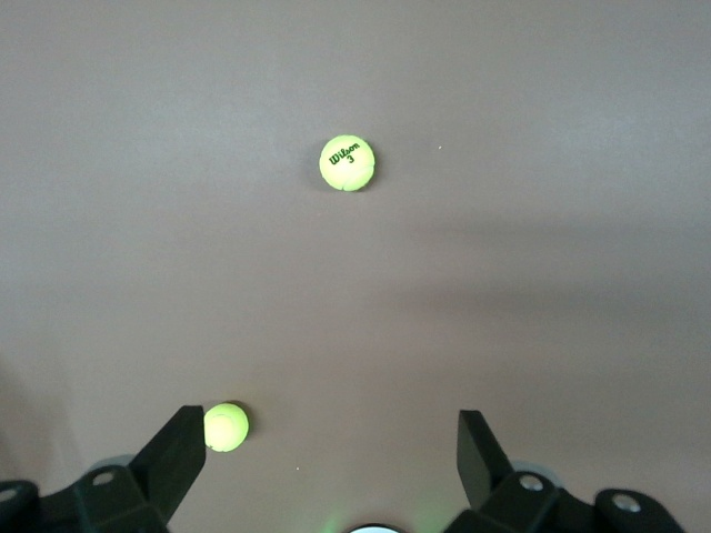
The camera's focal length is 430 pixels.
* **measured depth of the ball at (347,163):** 52 centimetres
